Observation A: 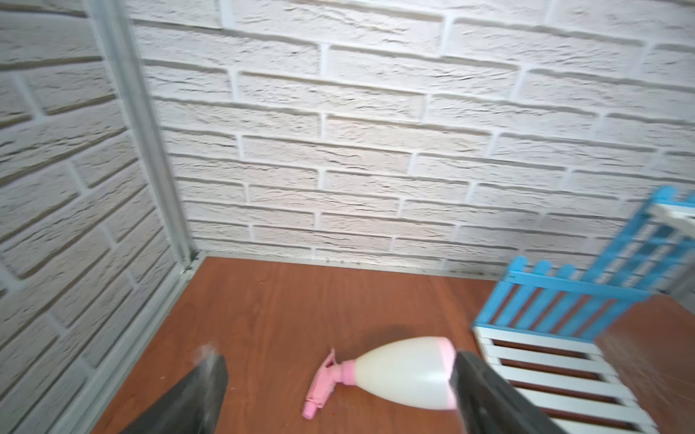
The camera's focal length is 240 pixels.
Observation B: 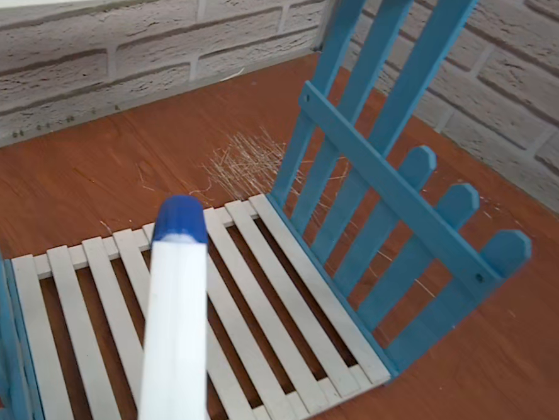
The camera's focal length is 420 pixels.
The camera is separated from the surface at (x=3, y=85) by 44.3 cm.
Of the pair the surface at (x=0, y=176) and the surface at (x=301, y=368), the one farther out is the surface at (x=0, y=176).
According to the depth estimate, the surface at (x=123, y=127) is 52.3 cm from the camera.
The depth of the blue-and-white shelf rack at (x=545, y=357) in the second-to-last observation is 41.9 cm.
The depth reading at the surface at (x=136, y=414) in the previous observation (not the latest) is 31.5 cm.
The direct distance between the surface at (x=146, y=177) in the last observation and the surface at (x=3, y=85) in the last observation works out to 19.8 cm.
